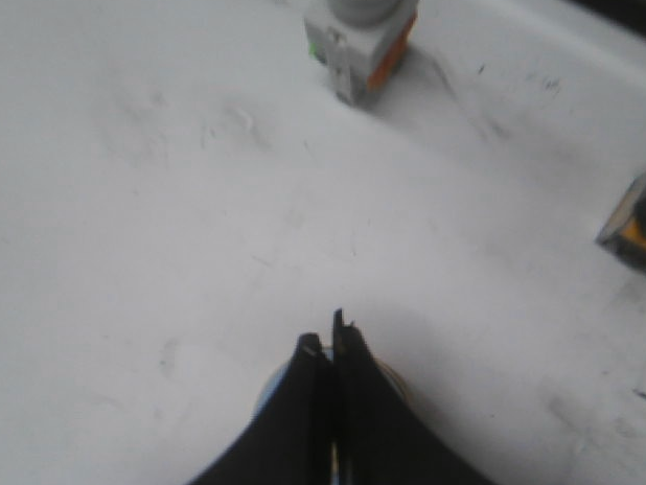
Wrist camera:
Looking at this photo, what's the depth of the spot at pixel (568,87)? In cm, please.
About 23.0 cm.
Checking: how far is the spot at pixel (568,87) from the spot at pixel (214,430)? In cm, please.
About 21.1 cm.
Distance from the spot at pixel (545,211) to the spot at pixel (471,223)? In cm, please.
About 3.1 cm.
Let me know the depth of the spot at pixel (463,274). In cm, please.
About 21.6 cm.
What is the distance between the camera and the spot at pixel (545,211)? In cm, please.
About 21.9 cm.
